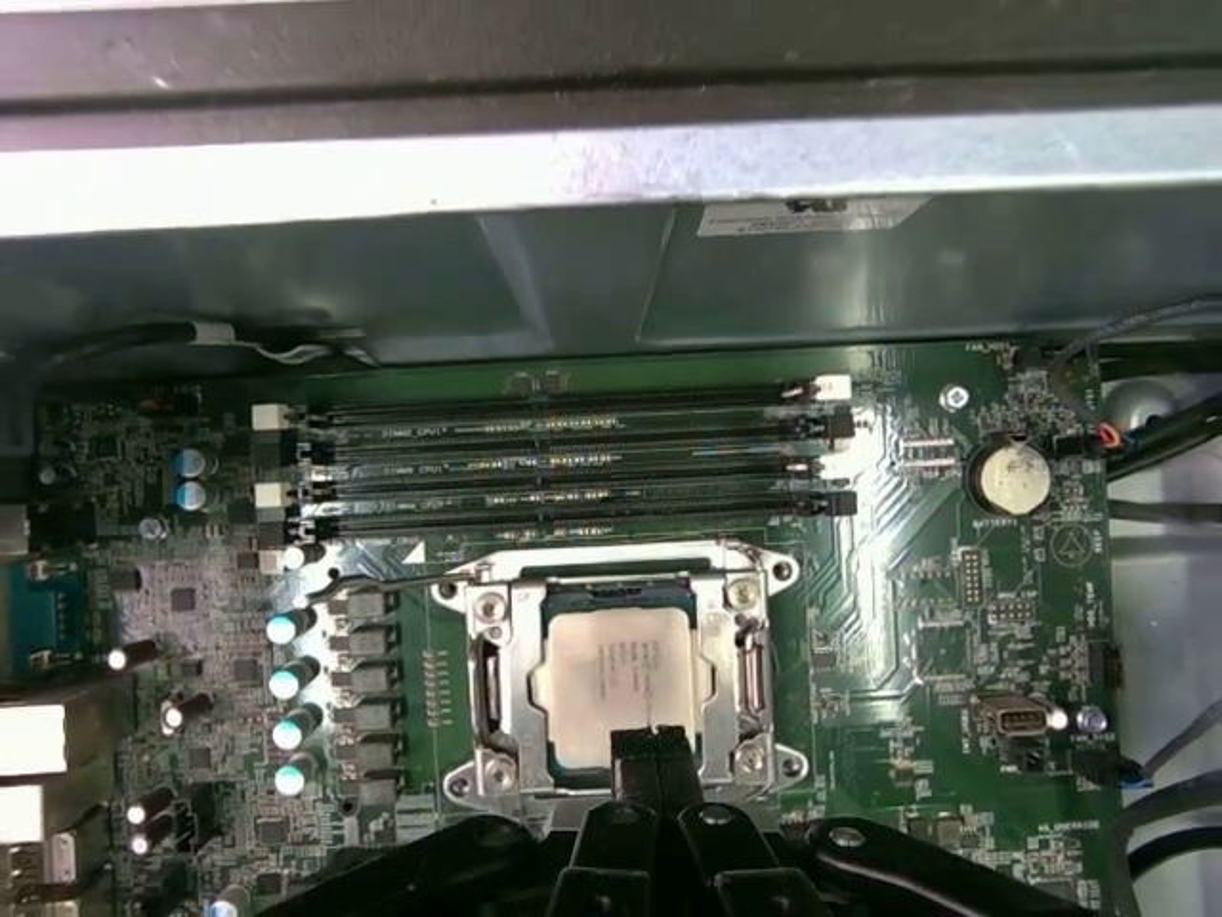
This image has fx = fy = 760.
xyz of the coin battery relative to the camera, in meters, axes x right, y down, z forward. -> (0.112, 0.003, 0.210)
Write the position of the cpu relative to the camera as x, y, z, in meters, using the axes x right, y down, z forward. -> (0.004, 0.054, 0.205)
